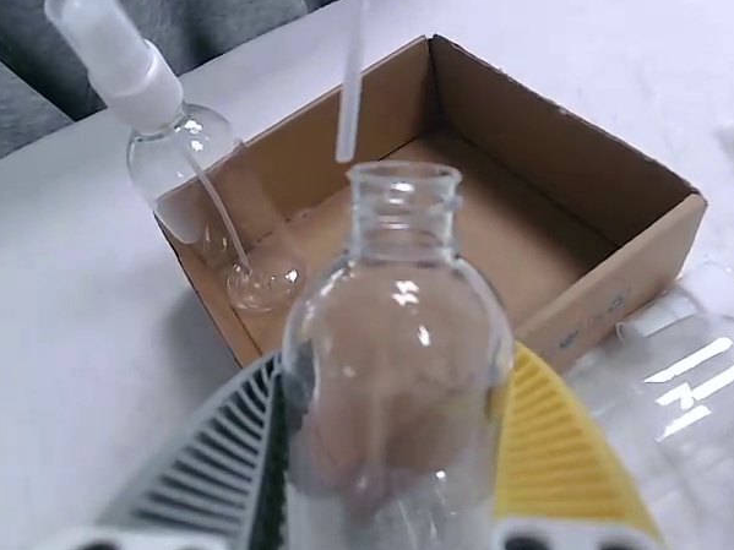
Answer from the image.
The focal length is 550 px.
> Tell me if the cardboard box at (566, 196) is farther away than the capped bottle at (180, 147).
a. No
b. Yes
b. Yes
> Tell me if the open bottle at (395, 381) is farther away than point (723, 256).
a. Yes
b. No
b. No
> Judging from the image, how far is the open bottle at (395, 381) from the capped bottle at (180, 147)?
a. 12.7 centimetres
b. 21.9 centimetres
a. 12.7 centimetres
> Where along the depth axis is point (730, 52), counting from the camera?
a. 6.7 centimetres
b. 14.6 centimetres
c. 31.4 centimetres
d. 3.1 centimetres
c. 31.4 centimetres
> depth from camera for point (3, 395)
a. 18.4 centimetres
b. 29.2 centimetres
b. 29.2 centimetres
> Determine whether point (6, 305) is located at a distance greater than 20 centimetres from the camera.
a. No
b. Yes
b. Yes
